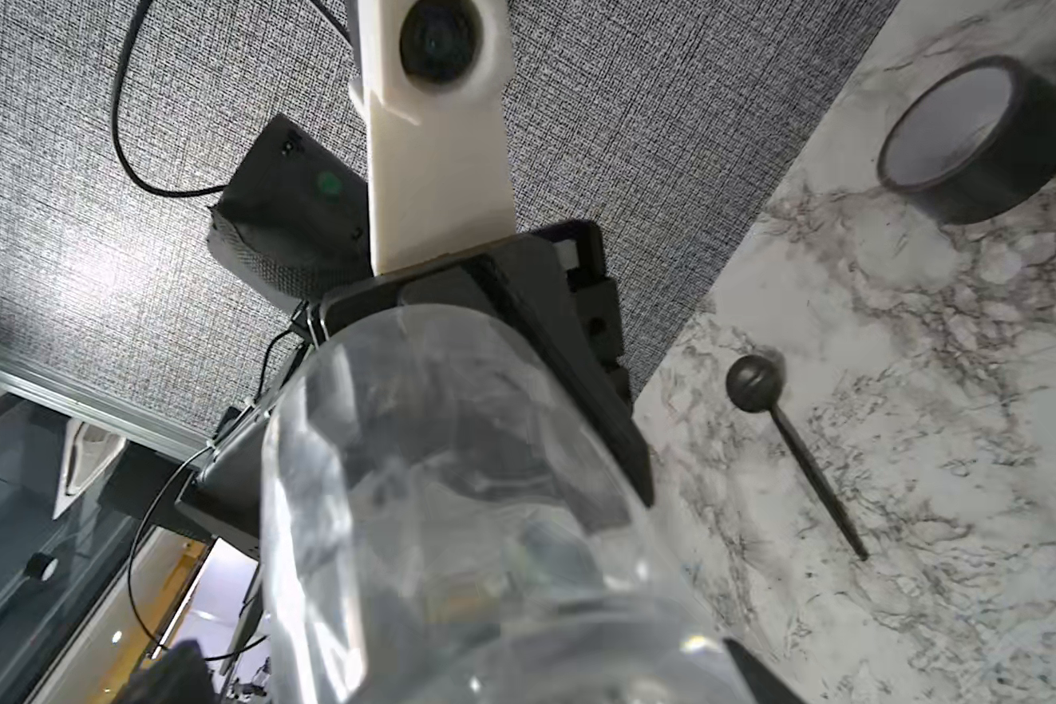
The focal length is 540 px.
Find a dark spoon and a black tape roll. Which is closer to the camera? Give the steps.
Dark spoon: pixel (754, 381), depth: about 49.7 cm
Black tape roll: pixel (1010, 144), depth: about 33.8 cm
Comparison: 33.8 < 49.7
Closer: black tape roll
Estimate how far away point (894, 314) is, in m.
0.411
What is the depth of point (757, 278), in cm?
58.4
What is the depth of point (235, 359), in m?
0.795
